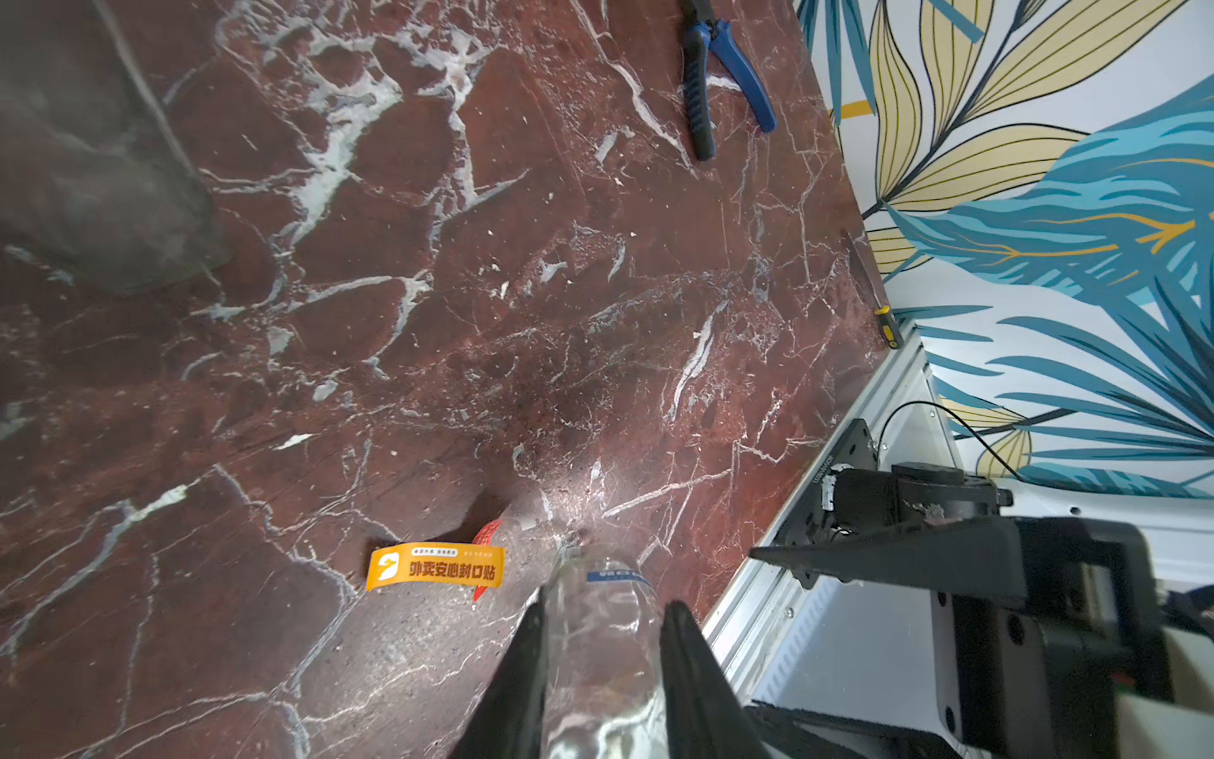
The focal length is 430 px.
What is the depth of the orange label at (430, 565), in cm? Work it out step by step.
Physical size ≈ 7.2 cm
Edge pixels: (369, 567), (503, 563)
Size in the image = √((503 - 369)² + (567 - 563)²) = 134 px
Distance = focal length × physical size / size in the image = 430 × 7.2 / 134 = 23.1 cm
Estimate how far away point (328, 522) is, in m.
0.227
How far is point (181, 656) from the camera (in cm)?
19.4
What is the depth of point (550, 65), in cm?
31.7
